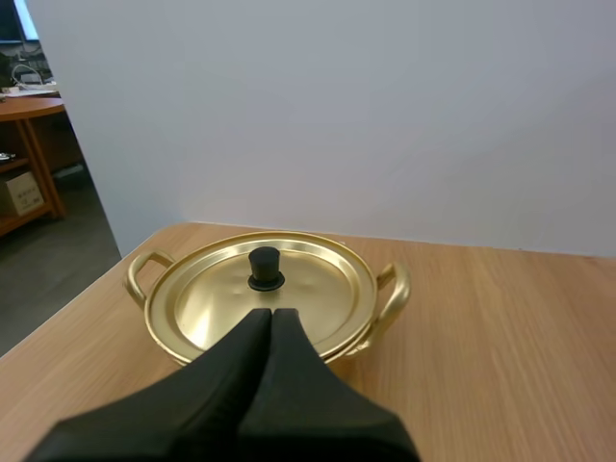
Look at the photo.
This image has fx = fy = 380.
the spot at pixel (104, 385) vs the spot at pixel (529, 92), which is further away
Return JSON.
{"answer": "spot at pixel (529, 92)"}
the spot at pixel (18, 192) vs the spot at pixel (579, 186), which is further away
Return JSON.
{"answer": "spot at pixel (18, 192)"}
the spot at pixel (345, 300) vs the spot at pixel (473, 75), which is further away
Return JSON.
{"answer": "spot at pixel (473, 75)"}
The spot at pixel (483, 126): more than 0.57 m from the lens or not? Return JSON.
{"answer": false}
How far apart are the spot at pixel (529, 92) and the spot at pixel (579, 186) in real space, point to point, in meters? Return JSON.
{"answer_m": 0.122}
